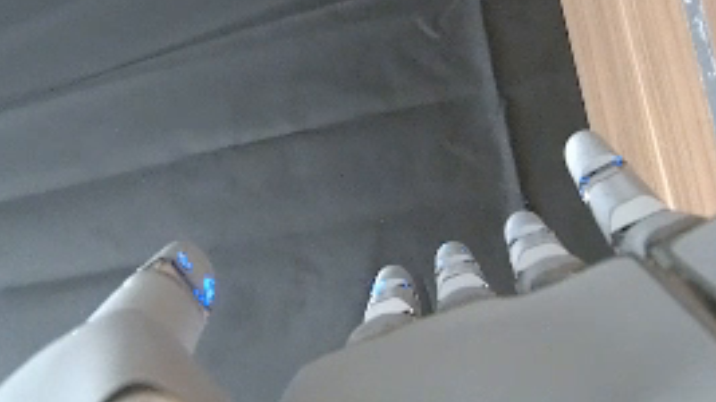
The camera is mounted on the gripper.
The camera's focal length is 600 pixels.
1. What is the distance between the camera and the point at (116,129)?
58.2 cm
2. The point at (494,62) — depth?
51.8 cm
3. quick check: the point at (631,62) or the point at (406,4) closer to cam?
the point at (631,62)
4. Which lies at a shorter distance from the camera: the point at (497,199) or the point at (30,62)?
the point at (497,199)
5. Based on this photo, what's the distance between the point at (406,4) and the point at (631,62)?
23.0 cm
6. How far is the point at (494,62) from the point at (30,62)?
46.6 cm
